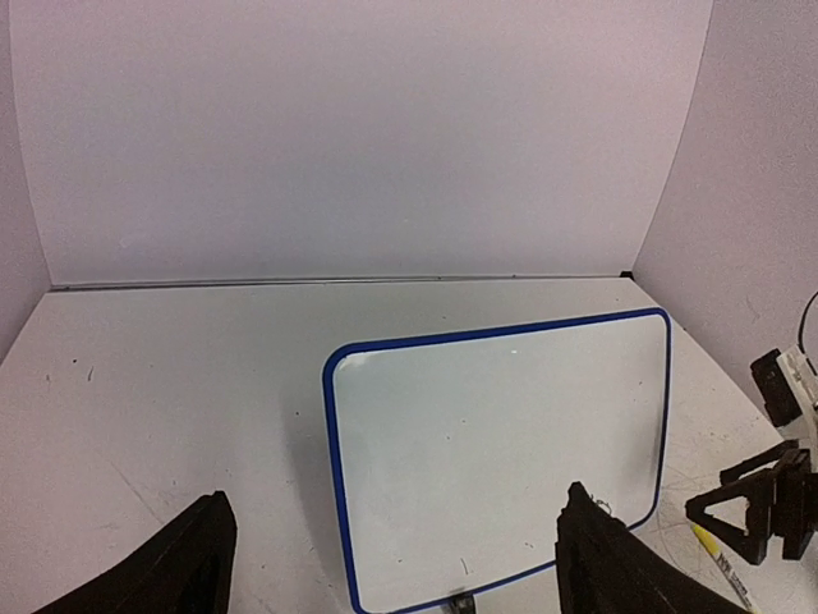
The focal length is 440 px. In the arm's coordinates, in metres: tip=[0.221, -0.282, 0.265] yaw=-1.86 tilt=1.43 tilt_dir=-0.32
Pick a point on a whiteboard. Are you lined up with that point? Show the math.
Whiteboard: at (464, 434)
Where the gripper would land if lowered straight down: below the image
Error right in the image ≈ 0.065 m
Error up in the image ≈ 0.132 m
Image right, in the arm's axes = (cos(yaw), sin(yaw)) = (cos(-1.86), sin(-1.86)) = (-0.285, -0.958)
Image up, in the arm's axes = (-sin(yaw), cos(yaw)) = (0.958, -0.285)
Move = error right × image right + error up × image up = 0.065 × (-0.285, -0.958) + 0.132 × (0.958, -0.285) = (0.108, -0.100) m
Goal = tip + move = (0.221, -0.282) + (0.108, -0.100) = (0.329, -0.382) m
Length of the move = √(0.108² + (-0.100)²) = 0.147 m
Lined up (within 0.02 m)? 0.147 ≥ 0.02, so no
